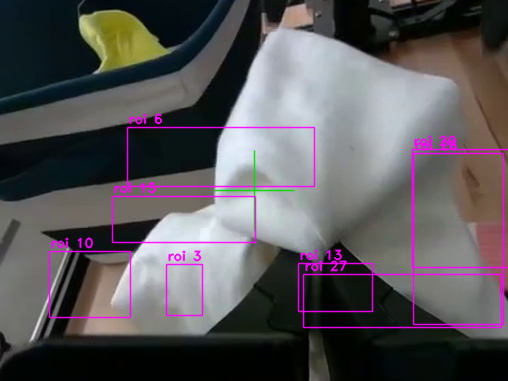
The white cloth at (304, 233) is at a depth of 9.7 centimeters.
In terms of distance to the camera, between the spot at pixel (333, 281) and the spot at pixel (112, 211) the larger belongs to the spot at pixel (112, 211).
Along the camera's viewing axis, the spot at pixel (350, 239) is 10.5 centimeters out.
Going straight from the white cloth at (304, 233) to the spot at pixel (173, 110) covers 18.4 centimeters.
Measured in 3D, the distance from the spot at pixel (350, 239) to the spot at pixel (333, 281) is 2.9 centimeters.
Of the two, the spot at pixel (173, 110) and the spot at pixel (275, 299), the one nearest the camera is the spot at pixel (275, 299).
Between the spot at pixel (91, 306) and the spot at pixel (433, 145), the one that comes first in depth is the spot at pixel (433, 145).
